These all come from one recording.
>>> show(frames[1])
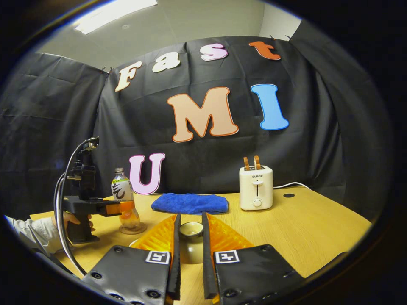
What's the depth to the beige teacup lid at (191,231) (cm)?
10.9 cm from the camera.
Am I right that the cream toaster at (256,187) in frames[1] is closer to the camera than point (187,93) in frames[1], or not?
Yes
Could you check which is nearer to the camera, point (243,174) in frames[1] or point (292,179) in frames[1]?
Going with point (243,174) in frames[1].
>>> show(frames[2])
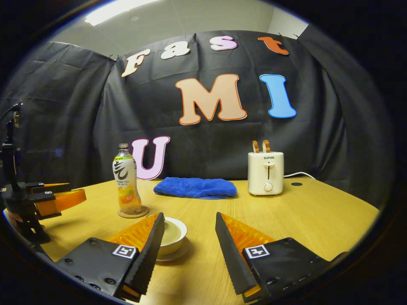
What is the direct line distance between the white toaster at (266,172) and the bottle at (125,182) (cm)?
Roughly 41.1 cm in a straight line.
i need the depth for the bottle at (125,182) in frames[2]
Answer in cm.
That's 28.1 cm.
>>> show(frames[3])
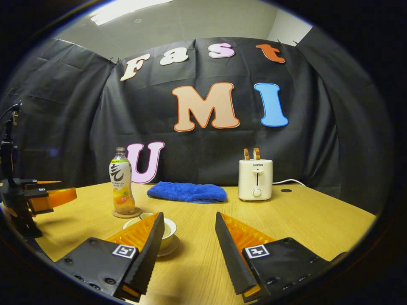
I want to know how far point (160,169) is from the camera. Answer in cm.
79.2 cm, roughly.
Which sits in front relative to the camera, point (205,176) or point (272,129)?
I'd say point (272,129).
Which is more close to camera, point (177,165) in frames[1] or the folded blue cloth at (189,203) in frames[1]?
I'd say the folded blue cloth at (189,203) in frames[1].
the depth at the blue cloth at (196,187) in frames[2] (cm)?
50.1 cm from the camera.
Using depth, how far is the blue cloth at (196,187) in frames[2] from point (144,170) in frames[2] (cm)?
Around 41.6 cm, point to point.
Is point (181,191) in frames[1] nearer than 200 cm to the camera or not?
Yes
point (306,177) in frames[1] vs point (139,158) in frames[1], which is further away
Point (139,158) in frames[1] is further.
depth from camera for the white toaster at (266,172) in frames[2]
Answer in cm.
Looks like 40.4 cm.
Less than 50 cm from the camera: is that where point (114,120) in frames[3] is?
No
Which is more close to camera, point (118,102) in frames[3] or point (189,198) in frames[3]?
Point (189,198) in frames[3] is closest.
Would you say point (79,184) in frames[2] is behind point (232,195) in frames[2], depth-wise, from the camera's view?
Yes
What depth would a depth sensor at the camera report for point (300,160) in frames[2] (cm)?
56.7 cm.
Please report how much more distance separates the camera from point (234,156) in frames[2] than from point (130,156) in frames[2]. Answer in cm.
Point (234,156) in frames[2] sits 38.4 cm further back.
